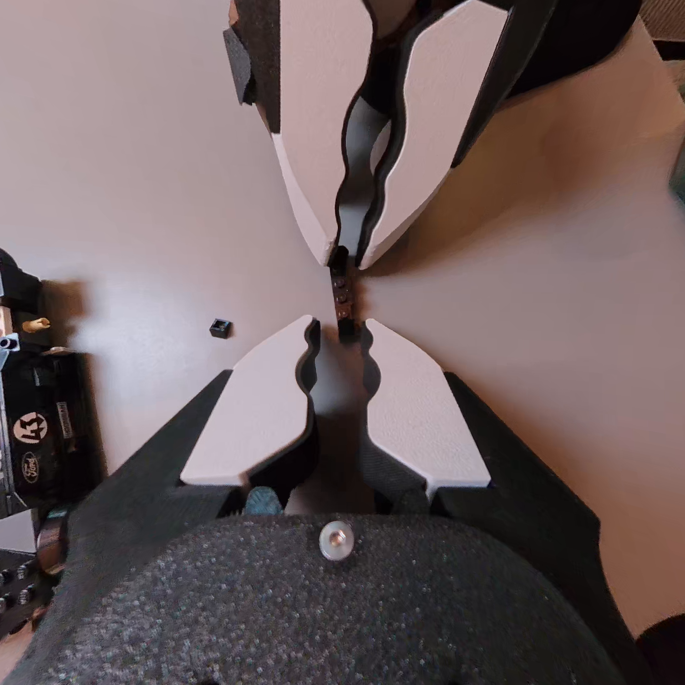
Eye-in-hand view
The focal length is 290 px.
- less depth (the pale table at (x=148, y=185) vs pixel (x=387, y=154)): pixel (x=387, y=154)
- spatial distance pixel (x=620, y=548) to the narrow black studded Lego plate at (x=343, y=296) (cm): 17.6
- camera-to-narrow black studded Lego plate at (x=343, y=296) distance (cm): 14.5
- farther object (pixel (x=517, y=98) | pixel (x=620, y=548)): pixel (x=517, y=98)
- spatial distance the pale table at (x=148, y=185) to pixel (x=613, y=412) (cm): 27.7
- camera-to-pixel (x=540, y=60) distance (cm): 16.6
- measured depth of pixel (x=549, y=67) (cm): 16.9
